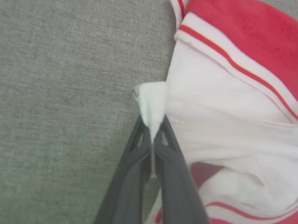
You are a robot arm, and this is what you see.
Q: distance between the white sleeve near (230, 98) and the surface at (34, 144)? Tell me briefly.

0.12 m or so.

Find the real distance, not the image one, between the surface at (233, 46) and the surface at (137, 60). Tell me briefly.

Somewhere around 0.07 m.

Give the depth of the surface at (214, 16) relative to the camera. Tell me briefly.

Roughly 0.14 m.

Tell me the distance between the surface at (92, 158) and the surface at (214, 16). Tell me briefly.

approx 0.12 m

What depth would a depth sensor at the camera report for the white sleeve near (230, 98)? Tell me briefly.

Roughly 0.14 m.

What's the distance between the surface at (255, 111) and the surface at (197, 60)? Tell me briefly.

About 0.06 m.

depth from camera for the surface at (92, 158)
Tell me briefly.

It's about 0.12 m away.

